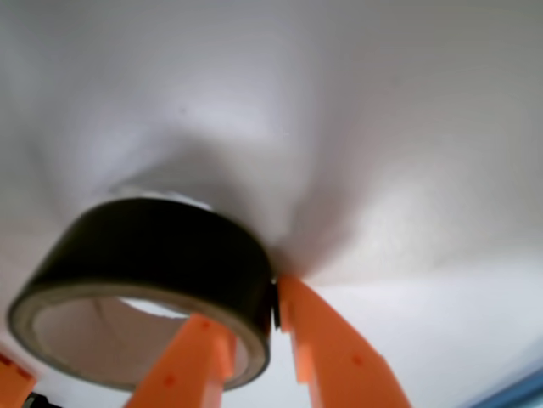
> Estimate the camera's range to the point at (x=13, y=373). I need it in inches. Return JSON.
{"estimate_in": 5.0}
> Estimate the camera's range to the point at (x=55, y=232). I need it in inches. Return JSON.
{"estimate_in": 2.6}
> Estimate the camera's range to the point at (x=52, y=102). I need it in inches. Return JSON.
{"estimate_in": 1.8}
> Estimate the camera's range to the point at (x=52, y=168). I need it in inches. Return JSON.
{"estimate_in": 2.1}
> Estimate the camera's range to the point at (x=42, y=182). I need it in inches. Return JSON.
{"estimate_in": 2.2}
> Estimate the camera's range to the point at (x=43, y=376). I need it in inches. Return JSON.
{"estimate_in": 5.2}
